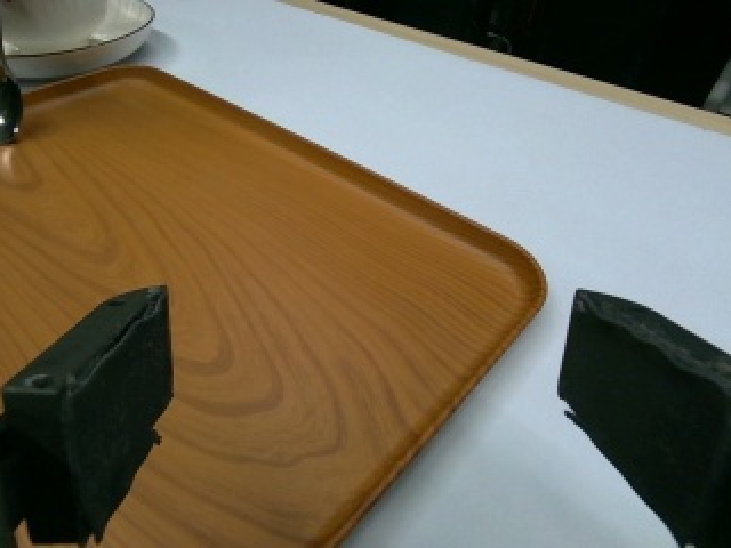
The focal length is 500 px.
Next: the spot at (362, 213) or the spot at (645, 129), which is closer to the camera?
Looking at the spot at (362, 213) and the spot at (645, 129), the camera sits closer to the spot at (362, 213).
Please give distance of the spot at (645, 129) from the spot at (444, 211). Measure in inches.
The distance separating the spot at (645, 129) and the spot at (444, 211) is roughly 8.1 inches.
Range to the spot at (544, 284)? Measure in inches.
In camera coordinates, the spot at (544, 284) has a depth of 9.4 inches.
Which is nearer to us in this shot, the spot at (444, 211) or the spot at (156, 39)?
Comparing how far the spot at (444, 211) and the spot at (156, 39) are from the camera, the nearer is the spot at (444, 211).
